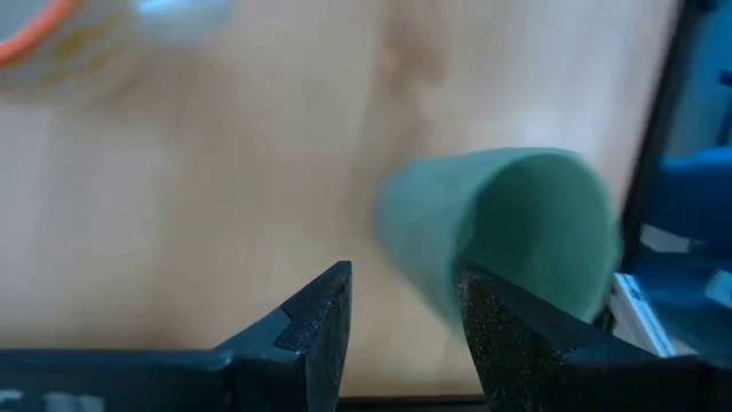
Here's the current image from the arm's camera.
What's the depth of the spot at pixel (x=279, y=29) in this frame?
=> 7.4 in
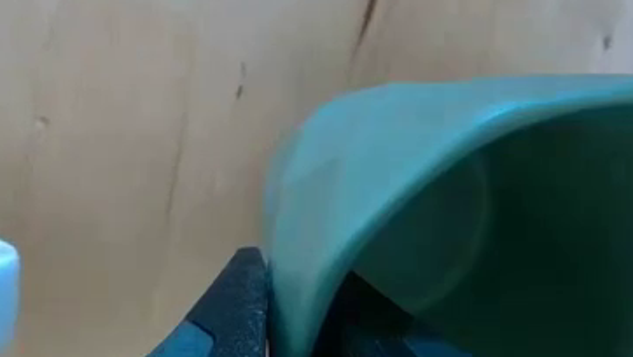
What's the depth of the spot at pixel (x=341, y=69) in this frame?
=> 7.5 in
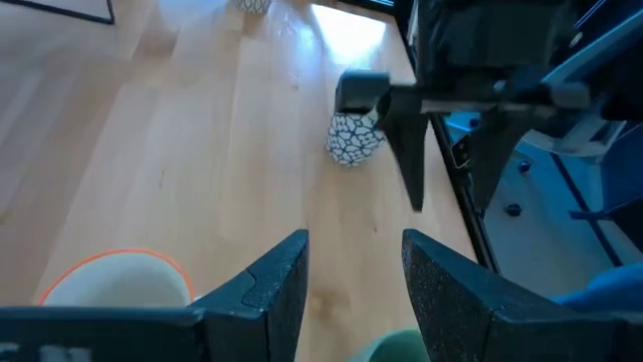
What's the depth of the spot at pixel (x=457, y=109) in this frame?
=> 9.6 in
